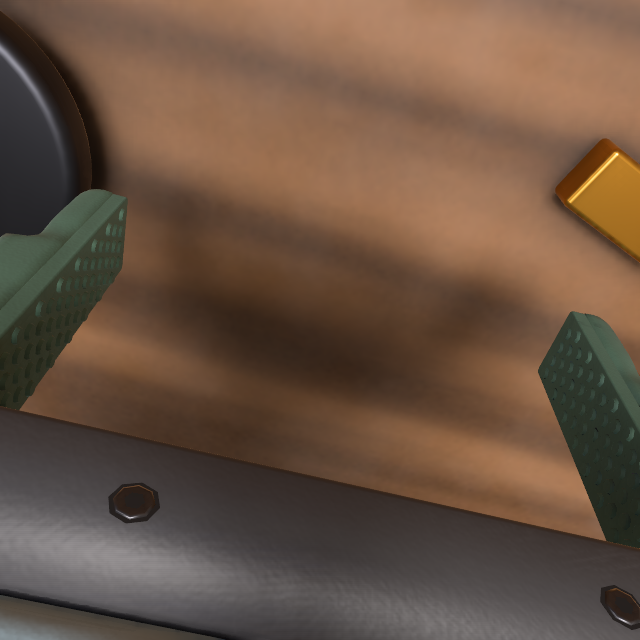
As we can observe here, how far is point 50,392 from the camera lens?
263 millimetres

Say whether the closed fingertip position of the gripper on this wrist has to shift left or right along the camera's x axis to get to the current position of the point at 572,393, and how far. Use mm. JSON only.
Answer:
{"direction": "right", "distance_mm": 52}

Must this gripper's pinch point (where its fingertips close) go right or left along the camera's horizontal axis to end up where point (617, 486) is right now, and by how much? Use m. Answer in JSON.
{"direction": "right", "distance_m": 0.051}

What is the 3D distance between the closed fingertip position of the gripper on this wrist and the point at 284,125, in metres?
0.07

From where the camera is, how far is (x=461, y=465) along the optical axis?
10.61 inches

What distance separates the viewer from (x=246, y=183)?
206 millimetres

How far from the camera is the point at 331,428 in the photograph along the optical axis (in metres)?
0.26

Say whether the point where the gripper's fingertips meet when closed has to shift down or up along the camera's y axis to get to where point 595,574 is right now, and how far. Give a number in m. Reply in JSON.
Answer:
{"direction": "down", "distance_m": 0.035}

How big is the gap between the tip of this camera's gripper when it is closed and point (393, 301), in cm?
7.8

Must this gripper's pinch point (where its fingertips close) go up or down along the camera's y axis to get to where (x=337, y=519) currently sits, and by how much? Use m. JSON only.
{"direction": "down", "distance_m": 0.028}

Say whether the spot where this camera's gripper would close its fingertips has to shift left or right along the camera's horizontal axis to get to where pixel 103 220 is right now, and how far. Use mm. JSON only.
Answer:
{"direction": "left", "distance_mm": 53}

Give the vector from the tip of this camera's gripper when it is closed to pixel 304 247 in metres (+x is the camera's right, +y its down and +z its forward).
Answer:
(-0.012, -0.018, 0.065)

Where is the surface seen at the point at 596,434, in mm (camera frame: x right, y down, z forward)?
(58, 24, 127)

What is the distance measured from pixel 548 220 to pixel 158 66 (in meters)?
0.14

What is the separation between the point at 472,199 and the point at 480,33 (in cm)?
5.1

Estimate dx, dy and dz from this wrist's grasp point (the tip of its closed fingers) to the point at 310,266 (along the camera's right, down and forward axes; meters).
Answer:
(-0.010, -0.012, 0.069)

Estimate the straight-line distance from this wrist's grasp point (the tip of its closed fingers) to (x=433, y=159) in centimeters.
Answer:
7.0

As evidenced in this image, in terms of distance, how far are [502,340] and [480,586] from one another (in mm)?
182

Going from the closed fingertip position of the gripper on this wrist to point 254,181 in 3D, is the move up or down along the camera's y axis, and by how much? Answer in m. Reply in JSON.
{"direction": "up", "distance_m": 0.039}

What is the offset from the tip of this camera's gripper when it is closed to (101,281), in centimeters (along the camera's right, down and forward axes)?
(-5.5, -0.1, -1.8)
